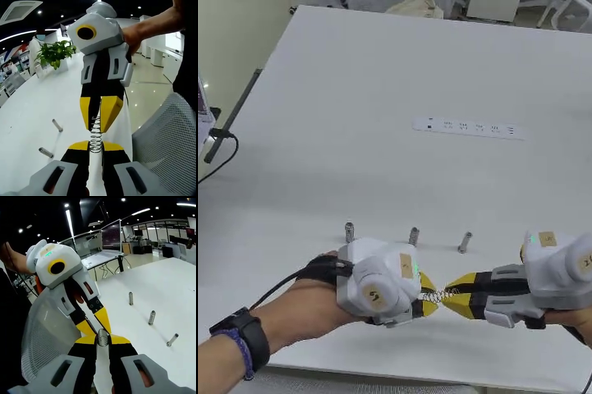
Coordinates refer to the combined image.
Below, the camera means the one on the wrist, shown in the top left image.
Input: Give me the range from the camera to the leafy green plant near (56, 50).
A: 58.2 centimeters
B: 119.7 centimeters
C: 506.0 centimeters
D: 246.1 centimeters
Output: A
Input: what is distance of the spot at (78, 137) to the camera
A: 13.5 centimeters
B: 24.0 centimeters
Output: B
Input: Please tell me the depth of the spot at (142, 96) as seen from the camera.
A: 75.8 centimeters
B: 156.5 centimeters
C: 323.2 centimeters
Output: B
Input: how much further is the spot at (44, 59) than the spot at (61, 123) from the cam
A: 57.5 centimeters
B: 30.7 centimeters
Output: B
Input: What's the z-distance of the spot at (71, 102) from the camera?
A: 37.8 centimeters
B: 18.1 centimeters
Output: A
Input: Which would the camera see as farther away: the spot at (130, 46) or the spot at (46, 78)?
A: the spot at (46, 78)
B: the spot at (130, 46)
Output: A
Input: What distance is there between the spot at (44, 59) and the leafy green plant near (56, 50)?
A: 13.2 centimeters
B: 7.7 centimeters
Output: A
